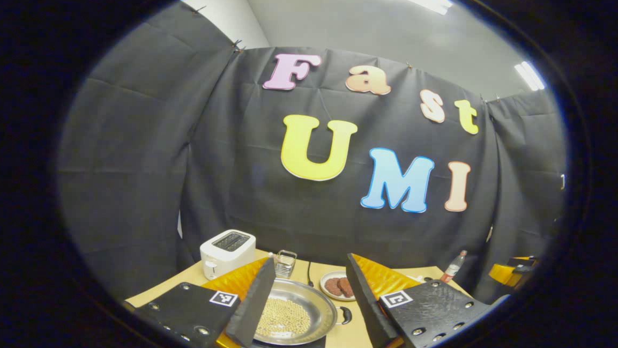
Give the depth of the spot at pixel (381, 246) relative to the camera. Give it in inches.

around 29.2 in

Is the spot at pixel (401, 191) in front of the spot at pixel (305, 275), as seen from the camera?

no

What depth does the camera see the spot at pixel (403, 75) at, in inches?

around 28.9 in

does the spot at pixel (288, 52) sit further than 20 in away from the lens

yes

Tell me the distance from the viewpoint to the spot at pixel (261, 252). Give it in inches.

around 29.7 in

